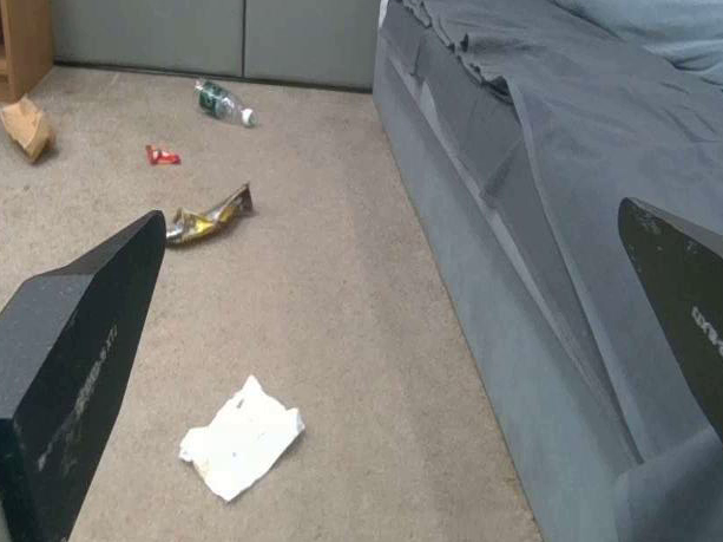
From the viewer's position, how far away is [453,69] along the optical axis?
2.742 feet

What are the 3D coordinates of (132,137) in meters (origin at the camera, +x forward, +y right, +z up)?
(1.250, -0.508, 0.222)

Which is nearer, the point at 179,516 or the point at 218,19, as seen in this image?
the point at 179,516

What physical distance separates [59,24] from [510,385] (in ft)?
4.689

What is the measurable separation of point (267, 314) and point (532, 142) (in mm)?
417

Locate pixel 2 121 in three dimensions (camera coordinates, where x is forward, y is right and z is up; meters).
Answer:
(1.179, -0.760, 0.238)

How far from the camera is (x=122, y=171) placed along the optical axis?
1130 mm

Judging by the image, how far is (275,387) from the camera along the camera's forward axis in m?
0.724

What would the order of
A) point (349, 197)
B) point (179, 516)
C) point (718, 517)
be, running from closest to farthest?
point (718, 517), point (179, 516), point (349, 197)

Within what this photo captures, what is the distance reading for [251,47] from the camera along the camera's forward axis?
158.5cm

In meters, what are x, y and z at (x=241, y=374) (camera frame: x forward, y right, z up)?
(0.735, -0.153, -0.098)

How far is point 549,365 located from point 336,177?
0.700 metres

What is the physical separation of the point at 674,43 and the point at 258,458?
85.2 cm

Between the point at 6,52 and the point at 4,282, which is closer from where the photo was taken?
the point at 4,282

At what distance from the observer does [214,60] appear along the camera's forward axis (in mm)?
1610

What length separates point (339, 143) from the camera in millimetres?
1375

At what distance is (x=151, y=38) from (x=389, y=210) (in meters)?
0.866

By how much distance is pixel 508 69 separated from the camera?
72.5 centimetres

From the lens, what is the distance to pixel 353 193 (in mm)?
1183

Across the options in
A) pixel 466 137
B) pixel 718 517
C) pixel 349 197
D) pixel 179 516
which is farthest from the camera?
pixel 349 197

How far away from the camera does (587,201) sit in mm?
536

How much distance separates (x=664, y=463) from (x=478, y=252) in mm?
431

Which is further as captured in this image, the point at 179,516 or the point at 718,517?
the point at 179,516
